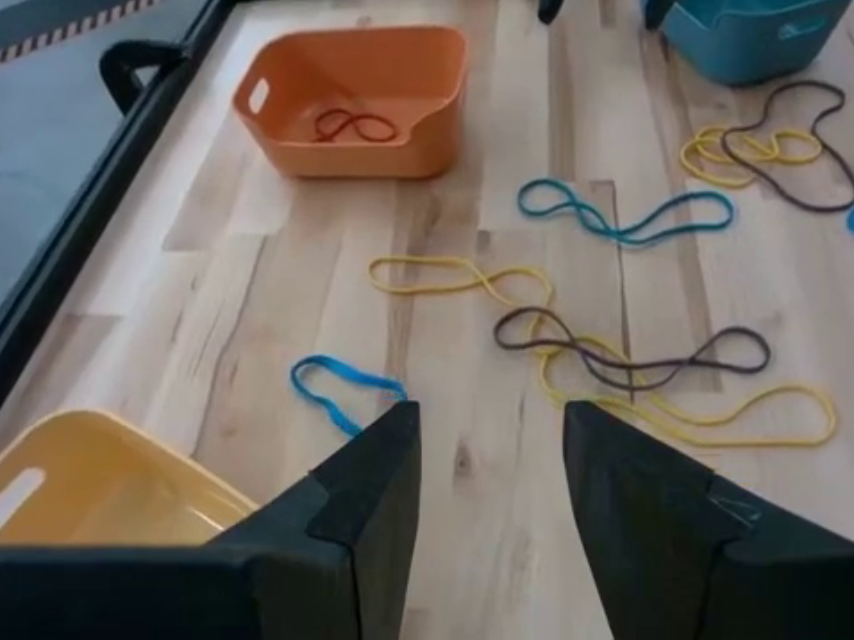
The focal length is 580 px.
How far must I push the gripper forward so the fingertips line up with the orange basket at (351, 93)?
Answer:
Projected onto the approach axis, the distance from the fingertips to the orange basket at (351, 93) comes to 38.9 centimeters.
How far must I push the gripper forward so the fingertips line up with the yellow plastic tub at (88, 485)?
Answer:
Projected onto the approach axis, the distance from the fingertips to the yellow plastic tub at (88, 485) comes to 14.0 centimeters.
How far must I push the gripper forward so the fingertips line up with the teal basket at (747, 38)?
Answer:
Projected onto the approach axis, the distance from the fingertips to the teal basket at (747, 38) comes to 32.7 centimeters.
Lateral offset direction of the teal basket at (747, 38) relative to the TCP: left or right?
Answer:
Relative to my fingers, the teal basket at (747, 38) is on my right.
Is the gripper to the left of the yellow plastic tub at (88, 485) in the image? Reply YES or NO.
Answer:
NO
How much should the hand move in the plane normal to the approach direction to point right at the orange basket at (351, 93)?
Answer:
To center the orange basket at (351, 93) on the tool axis, the gripper moves 8.2 centimeters to the left and 7.0 centimeters up.
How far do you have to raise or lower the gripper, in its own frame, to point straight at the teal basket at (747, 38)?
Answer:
The TCP, moving up or down in the gripper's frame to center on the teal basket at (747, 38), needs to go 10.3 centimeters up.
